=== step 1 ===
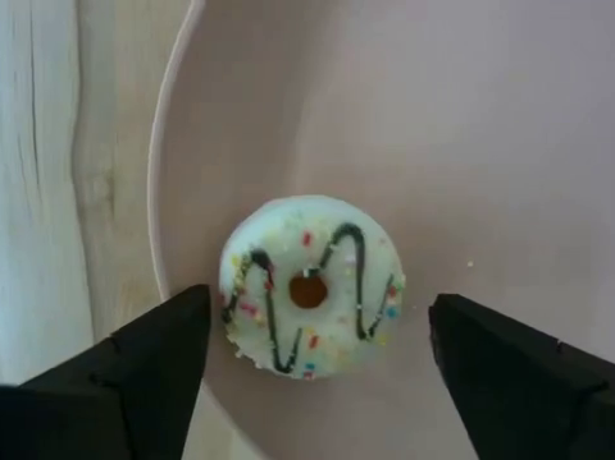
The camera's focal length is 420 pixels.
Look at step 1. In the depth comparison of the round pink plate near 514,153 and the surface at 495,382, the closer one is the surface at 495,382.
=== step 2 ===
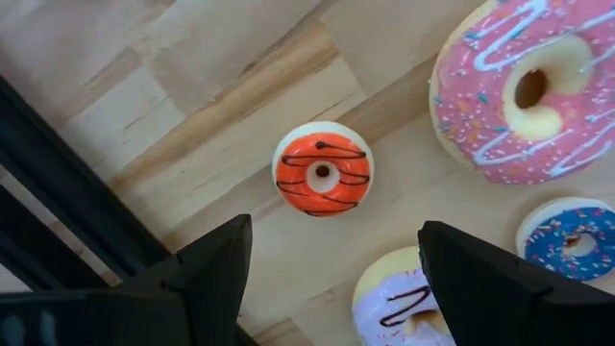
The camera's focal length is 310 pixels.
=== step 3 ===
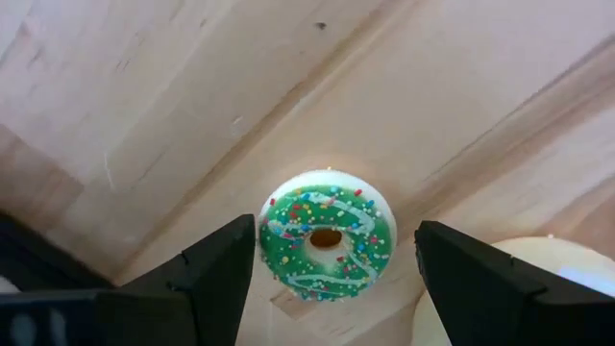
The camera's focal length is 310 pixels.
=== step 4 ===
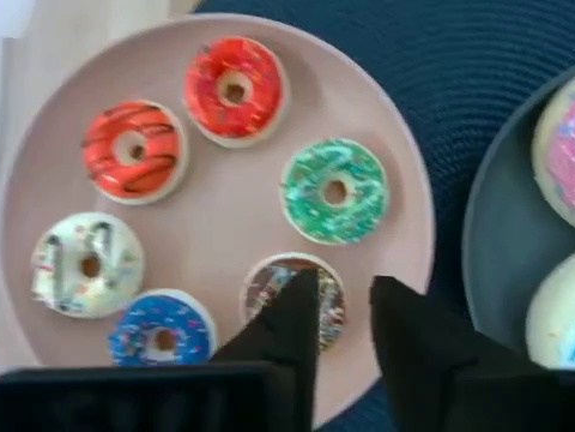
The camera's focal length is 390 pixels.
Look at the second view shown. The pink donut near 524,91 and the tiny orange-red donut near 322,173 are 9.9 cm apart.
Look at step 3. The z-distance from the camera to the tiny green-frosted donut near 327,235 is 11.9 cm.
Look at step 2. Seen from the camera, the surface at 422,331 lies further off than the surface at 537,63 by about 5.4 cm.
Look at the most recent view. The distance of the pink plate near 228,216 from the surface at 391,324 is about 11.7 cm.
